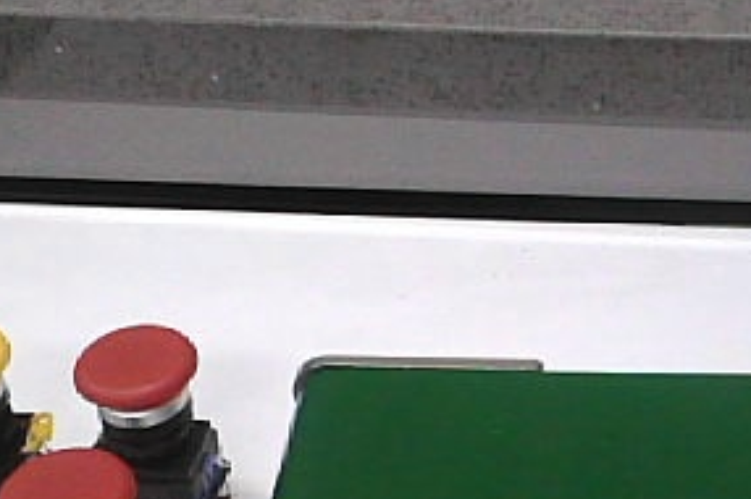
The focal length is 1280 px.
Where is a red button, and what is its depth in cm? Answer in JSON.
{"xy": [140, 366], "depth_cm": 40.5}
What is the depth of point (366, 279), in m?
0.564
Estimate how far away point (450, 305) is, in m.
0.550
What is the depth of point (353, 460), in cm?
38.4
